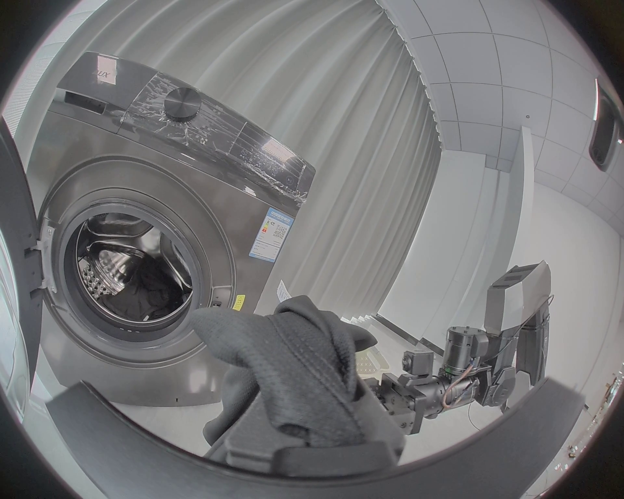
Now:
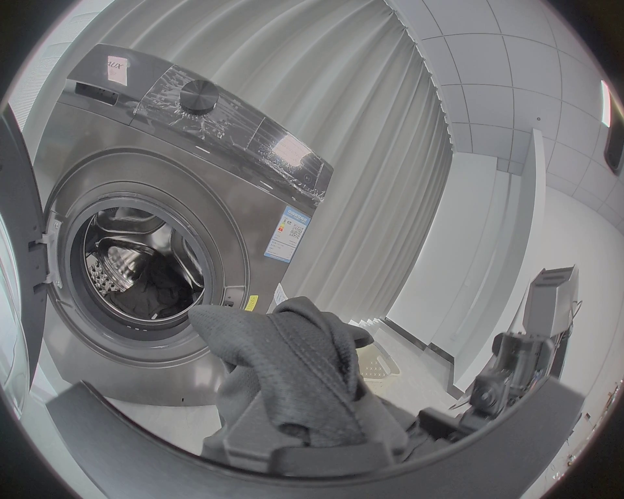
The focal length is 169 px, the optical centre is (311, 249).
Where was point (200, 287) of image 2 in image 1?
[189, 289]
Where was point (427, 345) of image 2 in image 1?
[419, 340]
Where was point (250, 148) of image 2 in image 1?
[232, 153]
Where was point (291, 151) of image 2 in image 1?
[273, 155]
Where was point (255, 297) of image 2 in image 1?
[242, 297]
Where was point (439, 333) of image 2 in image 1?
[430, 328]
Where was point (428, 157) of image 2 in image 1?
[417, 155]
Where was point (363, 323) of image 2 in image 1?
[354, 320]
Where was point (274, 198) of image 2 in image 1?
[258, 201]
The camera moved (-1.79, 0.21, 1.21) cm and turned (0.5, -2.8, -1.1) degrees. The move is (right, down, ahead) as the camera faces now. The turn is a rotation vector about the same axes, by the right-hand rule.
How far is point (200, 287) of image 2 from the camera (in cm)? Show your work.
In image 1: (189, 289)
Lens distortion: too large to triangulate
Depth ≈ 55.1 cm
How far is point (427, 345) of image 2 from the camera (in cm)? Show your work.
In image 1: (419, 340)
Lens distortion: too large to triangulate
Depth ≈ 175.1 cm
